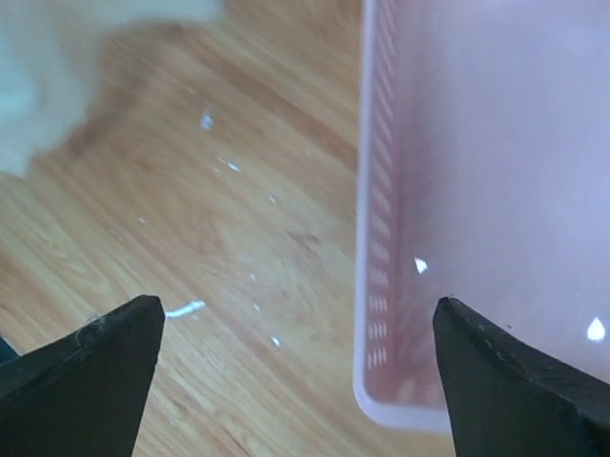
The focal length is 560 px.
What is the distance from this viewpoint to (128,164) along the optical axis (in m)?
0.419

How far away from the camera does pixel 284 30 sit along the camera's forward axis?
1.321 feet

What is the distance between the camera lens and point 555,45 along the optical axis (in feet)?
1.148

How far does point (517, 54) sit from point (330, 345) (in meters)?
0.224

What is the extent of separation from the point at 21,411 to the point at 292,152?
320 millimetres

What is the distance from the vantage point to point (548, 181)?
0.339 m

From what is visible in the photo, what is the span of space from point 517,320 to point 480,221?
65 mm

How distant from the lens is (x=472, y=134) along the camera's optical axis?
35.6 cm

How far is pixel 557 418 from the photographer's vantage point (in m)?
0.072

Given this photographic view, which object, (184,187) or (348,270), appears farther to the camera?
(184,187)

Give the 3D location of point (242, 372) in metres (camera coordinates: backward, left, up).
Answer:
(-0.375, 0.042, -0.097)

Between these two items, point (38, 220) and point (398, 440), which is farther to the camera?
point (38, 220)

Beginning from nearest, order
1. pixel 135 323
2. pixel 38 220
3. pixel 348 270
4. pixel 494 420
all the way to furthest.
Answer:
1. pixel 494 420
2. pixel 135 323
3. pixel 348 270
4. pixel 38 220

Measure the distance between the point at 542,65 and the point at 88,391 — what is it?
34.1 cm

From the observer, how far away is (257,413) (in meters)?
0.368

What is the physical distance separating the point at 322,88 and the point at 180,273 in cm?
16.4

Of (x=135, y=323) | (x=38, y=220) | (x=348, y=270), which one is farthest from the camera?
(x=38, y=220)

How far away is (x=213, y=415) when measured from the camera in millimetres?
376

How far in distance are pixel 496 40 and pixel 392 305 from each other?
0.185m

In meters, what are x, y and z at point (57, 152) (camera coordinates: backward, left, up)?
(-0.437, 0.192, 0.059)

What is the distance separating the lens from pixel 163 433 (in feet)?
1.255

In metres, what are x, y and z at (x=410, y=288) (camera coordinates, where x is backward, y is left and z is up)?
(-0.351, -0.067, -0.038)

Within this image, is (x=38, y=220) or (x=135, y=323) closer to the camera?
(x=135, y=323)
